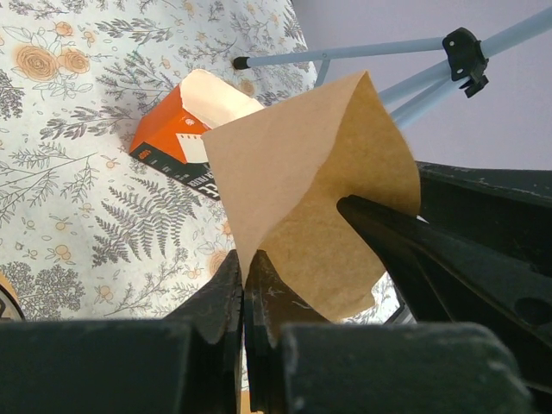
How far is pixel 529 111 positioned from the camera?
0.604m

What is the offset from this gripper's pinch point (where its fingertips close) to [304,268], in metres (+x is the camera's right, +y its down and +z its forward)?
(0.022, 0.005, 0.004)

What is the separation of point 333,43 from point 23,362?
2.728 feet

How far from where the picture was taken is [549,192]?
0.391ft

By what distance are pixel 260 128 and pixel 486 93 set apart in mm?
639

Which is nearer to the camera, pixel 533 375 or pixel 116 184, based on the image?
pixel 533 375

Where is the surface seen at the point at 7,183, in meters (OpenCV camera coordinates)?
(-0.255, -0.023, 0.336)

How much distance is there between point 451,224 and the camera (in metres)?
0.155

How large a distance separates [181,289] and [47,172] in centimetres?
19.5

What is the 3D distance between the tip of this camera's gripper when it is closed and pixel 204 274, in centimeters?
33.1

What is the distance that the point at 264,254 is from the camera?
0.129 meters

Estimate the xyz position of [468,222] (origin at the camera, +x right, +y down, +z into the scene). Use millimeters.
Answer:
(75, 6, 147)

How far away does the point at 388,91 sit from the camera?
0.475m

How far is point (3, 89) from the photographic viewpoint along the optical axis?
35.0cm

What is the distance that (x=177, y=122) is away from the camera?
357mm

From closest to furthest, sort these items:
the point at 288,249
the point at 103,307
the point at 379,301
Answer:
1. the point at 288,249
2. the point at 103,307
3. the point at 379,301

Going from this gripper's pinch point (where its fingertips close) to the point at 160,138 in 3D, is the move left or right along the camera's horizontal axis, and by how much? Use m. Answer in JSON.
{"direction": "left", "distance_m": 0.111}

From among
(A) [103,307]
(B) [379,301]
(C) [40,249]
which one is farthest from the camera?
(B) [379,301]

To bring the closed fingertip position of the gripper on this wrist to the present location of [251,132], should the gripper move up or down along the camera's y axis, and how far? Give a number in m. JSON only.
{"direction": "up", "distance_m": 0.046}

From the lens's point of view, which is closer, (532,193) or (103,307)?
(532,193)

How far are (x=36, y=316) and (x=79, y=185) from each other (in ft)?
0.446

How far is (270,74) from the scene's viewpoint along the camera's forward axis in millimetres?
639

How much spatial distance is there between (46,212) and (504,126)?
679 mm

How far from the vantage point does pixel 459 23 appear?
2.063ft

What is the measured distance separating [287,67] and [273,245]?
0.600 meters

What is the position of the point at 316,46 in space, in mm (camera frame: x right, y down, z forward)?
(84, -341, 793)

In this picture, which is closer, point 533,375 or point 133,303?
point 533,375
